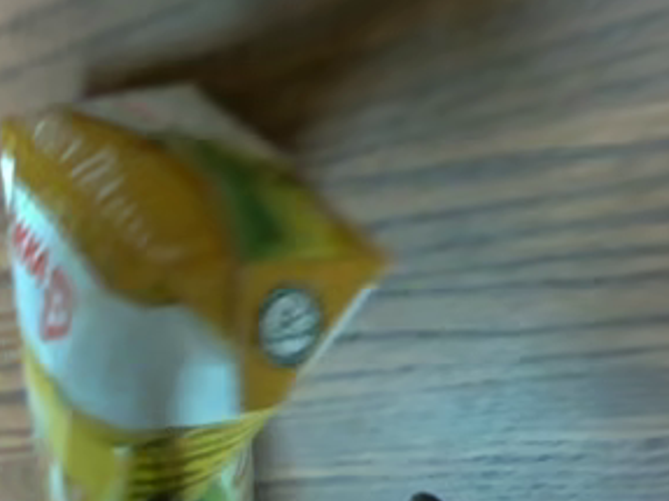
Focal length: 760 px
the spot at <530, 271> camera depth: 150 millimeters.
camera range to the spot at <208, 85>: 139 millimeters.
the spot at <189, 96> camera depth: 135 millimeters.
more distant of the spot at <157, 140> / the spot at <292, 43>: The spot at <292, 43>.
the spot at <364, 15> camera depth: 132 millimeters.
depth reading for the spot at <311, 436>: 172 millimeters.
